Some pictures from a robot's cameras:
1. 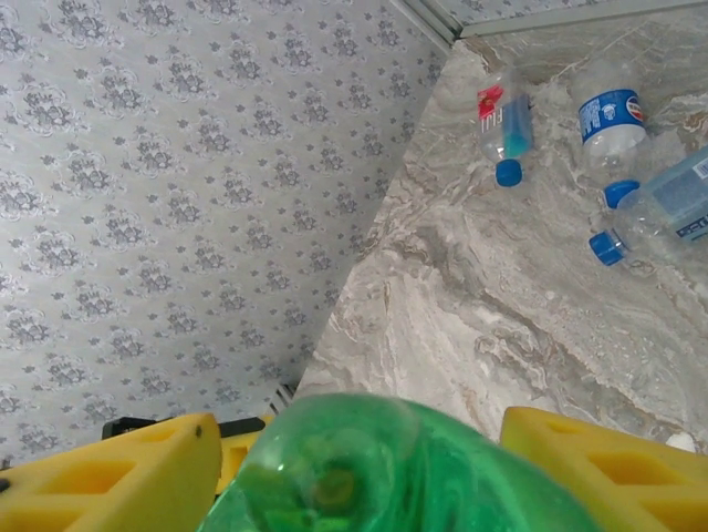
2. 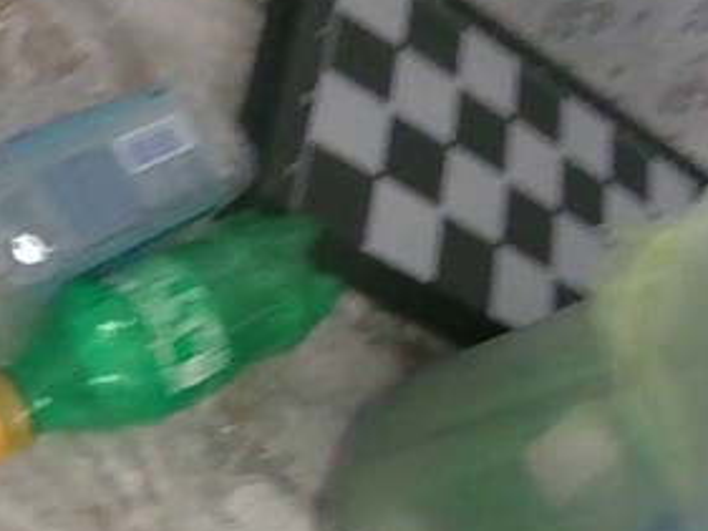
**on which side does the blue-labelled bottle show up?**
left

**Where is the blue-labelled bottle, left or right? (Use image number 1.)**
right

